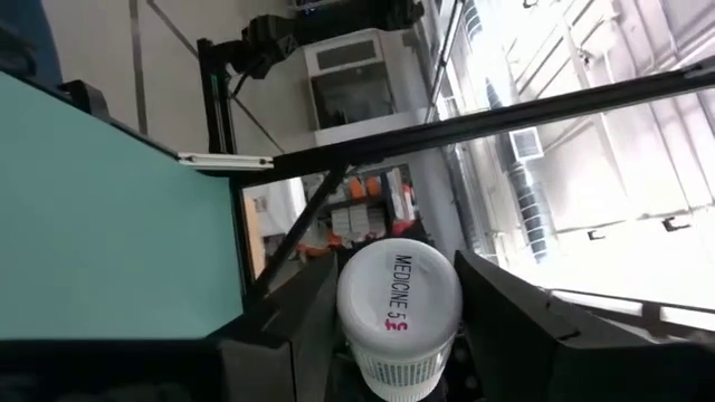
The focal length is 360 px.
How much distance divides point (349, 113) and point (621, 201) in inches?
136.99

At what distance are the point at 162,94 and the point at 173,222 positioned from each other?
1975mm

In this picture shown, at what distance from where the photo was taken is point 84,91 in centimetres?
36.0

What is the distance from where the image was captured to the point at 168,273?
430 mm

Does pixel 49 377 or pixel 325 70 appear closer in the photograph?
pixel 49 377

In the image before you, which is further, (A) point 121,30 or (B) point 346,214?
(B) point 346,214

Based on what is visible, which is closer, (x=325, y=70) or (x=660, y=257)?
(x=660, y=257)

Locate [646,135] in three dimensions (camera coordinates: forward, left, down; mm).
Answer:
(2638, -2119, -504)

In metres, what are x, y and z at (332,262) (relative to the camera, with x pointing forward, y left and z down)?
(0.095, 0.007, 0.015)

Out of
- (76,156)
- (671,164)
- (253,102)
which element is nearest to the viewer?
(76,156)

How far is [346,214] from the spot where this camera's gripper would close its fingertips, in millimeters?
2624

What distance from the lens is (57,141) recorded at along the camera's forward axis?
12.31 inches

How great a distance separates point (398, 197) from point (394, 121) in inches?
104.25

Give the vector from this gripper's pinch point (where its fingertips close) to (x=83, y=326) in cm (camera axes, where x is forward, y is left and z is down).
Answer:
(19.2, 24.2, 8.4)

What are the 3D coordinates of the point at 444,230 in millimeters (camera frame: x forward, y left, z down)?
(4774, -1131, 348)

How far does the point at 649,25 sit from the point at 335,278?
343.3 centimetres

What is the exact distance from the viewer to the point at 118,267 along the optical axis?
0.356 meters

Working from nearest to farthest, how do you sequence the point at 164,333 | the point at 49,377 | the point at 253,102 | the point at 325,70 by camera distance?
the point at 49,377 < the point at 164,333 < the point at 253,102 < the point at 325,70

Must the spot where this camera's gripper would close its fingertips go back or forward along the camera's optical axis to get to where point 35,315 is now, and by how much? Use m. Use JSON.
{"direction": "forward", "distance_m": 0.155}

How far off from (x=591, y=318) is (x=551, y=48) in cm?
396.2

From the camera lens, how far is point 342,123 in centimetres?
522.9

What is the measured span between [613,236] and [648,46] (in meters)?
1.435

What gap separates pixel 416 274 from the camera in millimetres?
100

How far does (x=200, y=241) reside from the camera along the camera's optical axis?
20.39 inches

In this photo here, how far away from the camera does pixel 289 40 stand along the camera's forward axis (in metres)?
0.660

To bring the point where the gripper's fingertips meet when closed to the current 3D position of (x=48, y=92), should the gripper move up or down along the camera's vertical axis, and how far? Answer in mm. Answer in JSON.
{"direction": "up", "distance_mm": 117}

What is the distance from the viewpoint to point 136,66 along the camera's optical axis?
74.51 inches
